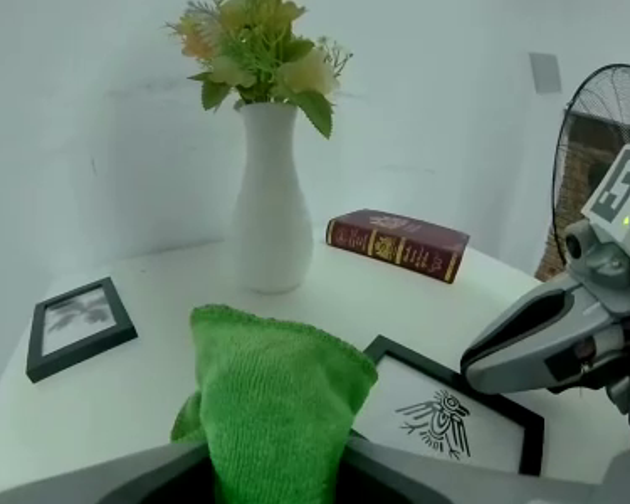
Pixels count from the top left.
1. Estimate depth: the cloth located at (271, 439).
Approximately 6.7cm.
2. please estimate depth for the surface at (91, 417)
Approximately 11.1cm.
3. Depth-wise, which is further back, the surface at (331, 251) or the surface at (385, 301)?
The surface at (331, 251).
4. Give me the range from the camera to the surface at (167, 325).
Approximately 22.3cm.
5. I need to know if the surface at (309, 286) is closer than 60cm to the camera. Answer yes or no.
Yes.
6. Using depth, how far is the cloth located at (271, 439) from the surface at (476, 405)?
Approximately 17.4cm.
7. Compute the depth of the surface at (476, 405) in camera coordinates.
Approximately 15.8cm.
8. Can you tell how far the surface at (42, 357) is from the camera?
Approximately 13.7cm.
